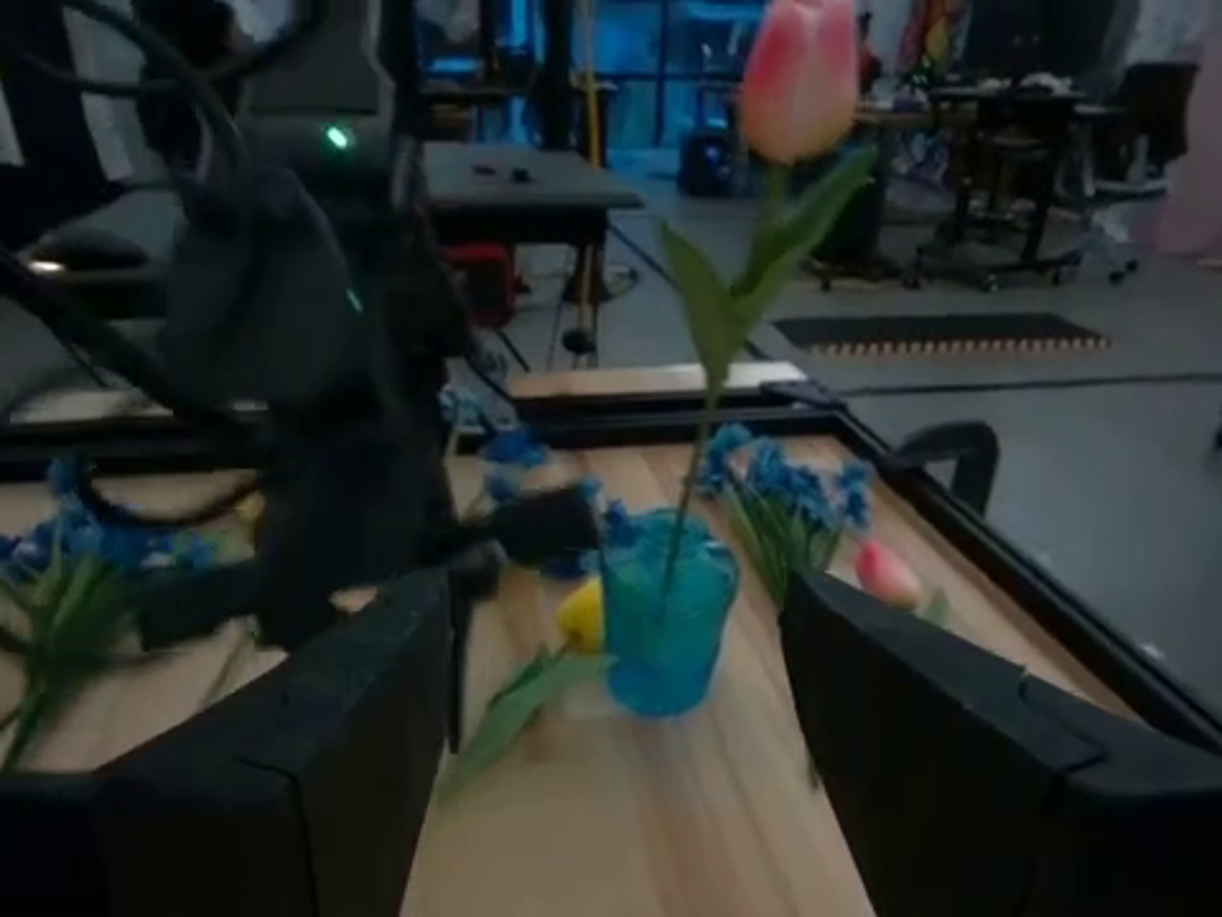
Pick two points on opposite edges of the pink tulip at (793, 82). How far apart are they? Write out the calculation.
Physical size ≈ 3.2 cm
Edges: (742, 82), (859, 82)
Apparent size = 859 - 742 = 117 px
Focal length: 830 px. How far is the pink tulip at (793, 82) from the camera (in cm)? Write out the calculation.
Distance from the camera = focal length × physical size / apparent size = 830 × 3.2 / 117 = 22.7 cm
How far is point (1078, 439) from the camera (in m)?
2.60
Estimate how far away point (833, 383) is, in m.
3.00
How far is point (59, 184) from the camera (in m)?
4.08
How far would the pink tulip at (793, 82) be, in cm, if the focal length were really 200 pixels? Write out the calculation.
Distance from the camera = focal length × physical size / apparent size = 200 × 3.2 / 117 = 5.5 cm
